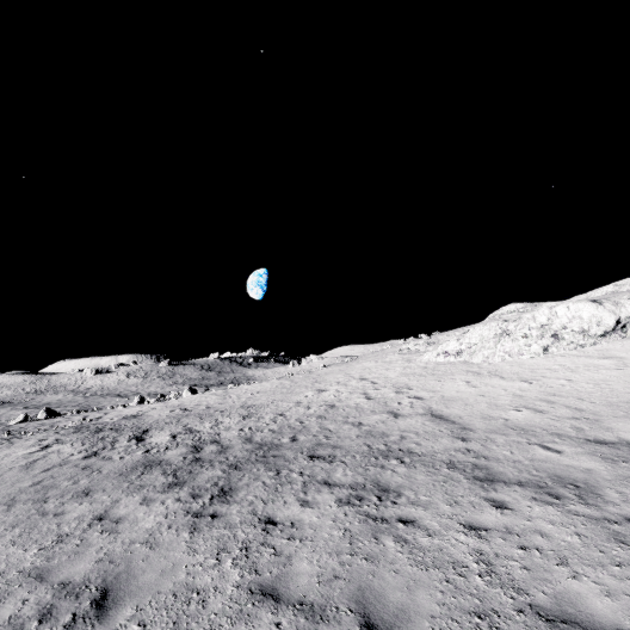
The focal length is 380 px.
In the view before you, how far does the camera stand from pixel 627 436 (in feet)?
33.9

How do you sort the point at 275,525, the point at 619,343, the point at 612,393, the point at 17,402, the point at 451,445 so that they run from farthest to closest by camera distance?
the point at 17,402
the point at 619,343
the point at 612,393
the point at 451,445
the point at 275,525

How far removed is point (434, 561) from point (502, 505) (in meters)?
2.39

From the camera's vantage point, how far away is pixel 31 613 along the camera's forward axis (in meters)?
5.62

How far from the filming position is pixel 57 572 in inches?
263

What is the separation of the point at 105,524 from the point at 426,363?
70.8 feet

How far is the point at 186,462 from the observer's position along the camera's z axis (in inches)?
504

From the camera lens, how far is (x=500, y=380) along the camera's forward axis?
60.6 feet

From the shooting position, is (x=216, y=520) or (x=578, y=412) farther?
(x=578, y=412)

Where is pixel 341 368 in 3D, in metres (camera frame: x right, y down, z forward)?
(2.43, 4.85, 33.59)

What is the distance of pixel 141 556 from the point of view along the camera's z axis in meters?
6.98

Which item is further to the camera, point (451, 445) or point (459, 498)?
point (451, 445)

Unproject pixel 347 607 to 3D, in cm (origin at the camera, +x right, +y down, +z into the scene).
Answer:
(47, 417, 527)

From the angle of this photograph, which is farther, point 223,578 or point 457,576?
point 223,578

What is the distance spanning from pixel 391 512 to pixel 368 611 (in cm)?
285

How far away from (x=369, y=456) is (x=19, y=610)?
8.29 metres

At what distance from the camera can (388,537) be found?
22.9ft

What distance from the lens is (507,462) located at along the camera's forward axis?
384 inches

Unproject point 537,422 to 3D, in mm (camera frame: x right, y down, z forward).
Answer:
(7403, 3639, 12353)

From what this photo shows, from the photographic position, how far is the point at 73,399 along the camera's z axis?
80223 mm

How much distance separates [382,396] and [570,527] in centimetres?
1339

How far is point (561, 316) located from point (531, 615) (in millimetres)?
18554

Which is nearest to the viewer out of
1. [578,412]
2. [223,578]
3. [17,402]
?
[223,578]
